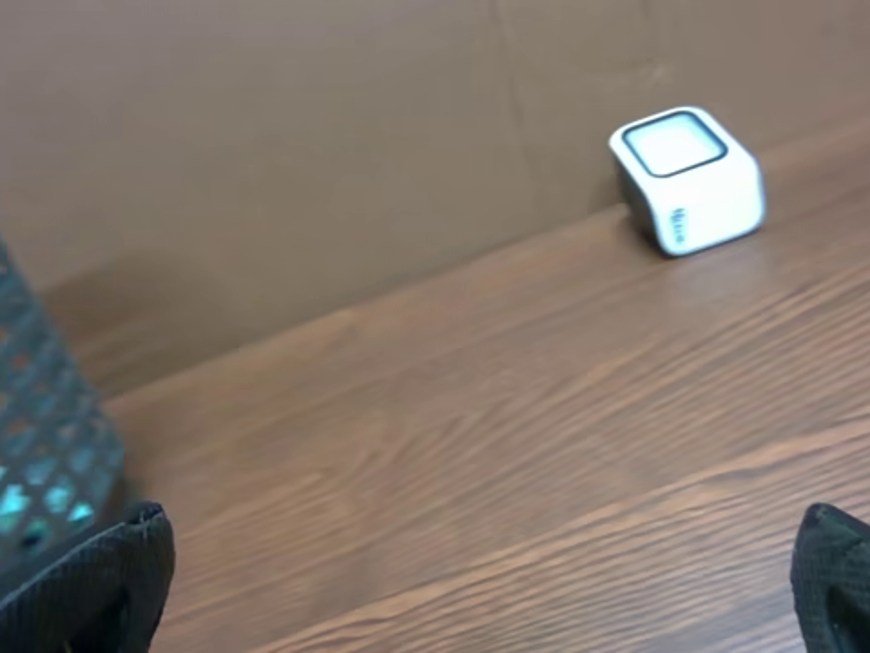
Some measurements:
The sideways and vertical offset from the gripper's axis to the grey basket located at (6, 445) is 24.1 centimetres to the left and 11.5 centimetres down.
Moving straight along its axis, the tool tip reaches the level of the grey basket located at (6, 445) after 17.2 centimetres.
